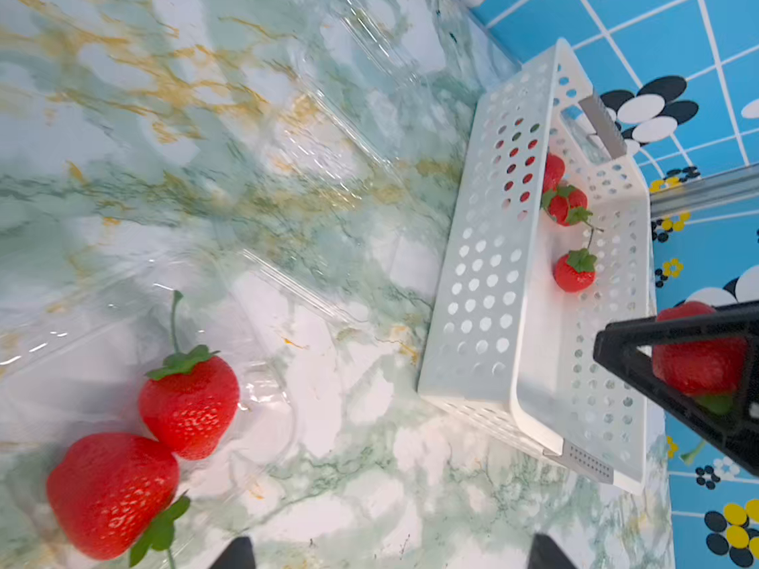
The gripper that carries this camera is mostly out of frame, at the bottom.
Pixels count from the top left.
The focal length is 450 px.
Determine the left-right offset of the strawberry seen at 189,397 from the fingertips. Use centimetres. Left: 7.8cm.
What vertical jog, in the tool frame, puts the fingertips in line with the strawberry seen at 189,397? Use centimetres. Down: 2.5cm.
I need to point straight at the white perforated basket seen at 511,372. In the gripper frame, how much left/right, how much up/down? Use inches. Right: 2.9in, down: 2.3in.
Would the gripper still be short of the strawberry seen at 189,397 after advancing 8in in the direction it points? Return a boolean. False
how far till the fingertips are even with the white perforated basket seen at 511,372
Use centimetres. About 15.0cm.
